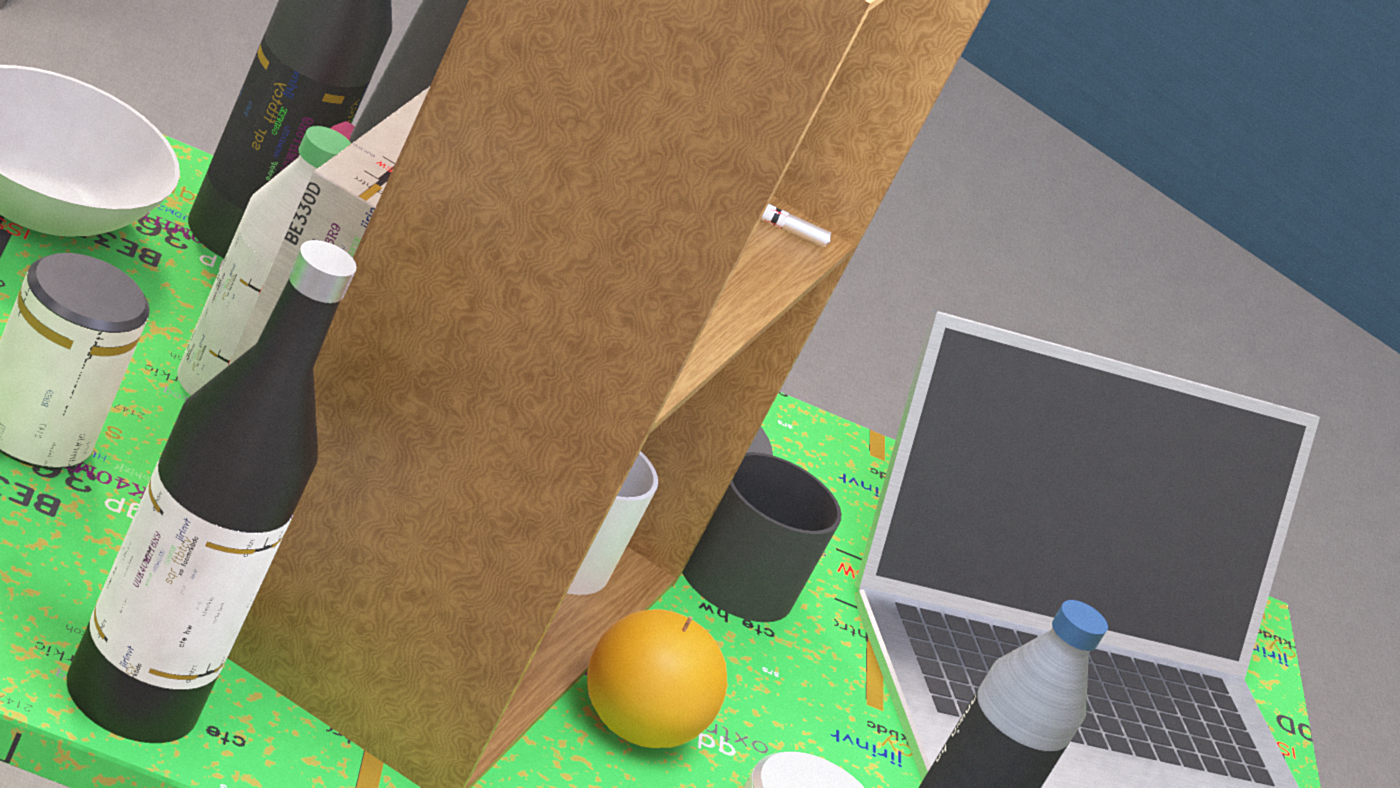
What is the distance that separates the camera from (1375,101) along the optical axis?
5.234 metres

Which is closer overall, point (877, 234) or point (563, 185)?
point (563, 185)

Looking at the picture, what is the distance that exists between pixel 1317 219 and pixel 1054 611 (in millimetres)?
3141

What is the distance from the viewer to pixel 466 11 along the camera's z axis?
5.648 ft

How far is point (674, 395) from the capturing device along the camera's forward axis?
180.2cm

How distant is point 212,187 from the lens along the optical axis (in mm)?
2257

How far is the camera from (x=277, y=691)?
6.260ft

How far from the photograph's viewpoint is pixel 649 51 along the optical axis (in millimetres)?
1686

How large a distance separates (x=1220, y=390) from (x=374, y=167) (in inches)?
28.05

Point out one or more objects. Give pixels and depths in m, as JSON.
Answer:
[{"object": "battery", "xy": [796, 226], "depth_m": 2.014}]

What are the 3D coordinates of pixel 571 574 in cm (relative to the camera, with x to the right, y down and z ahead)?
(-6.9, 9.7, 180.8)

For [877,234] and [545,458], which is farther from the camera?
[877,234]

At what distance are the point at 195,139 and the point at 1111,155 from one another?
1.792 meters

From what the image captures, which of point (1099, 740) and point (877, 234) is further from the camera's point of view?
point (877, 234)

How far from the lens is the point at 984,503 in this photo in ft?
7.460

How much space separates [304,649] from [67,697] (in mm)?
139

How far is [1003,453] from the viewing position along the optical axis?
2.273m

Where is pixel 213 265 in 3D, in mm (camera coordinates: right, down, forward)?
(-326, -86, 2253)
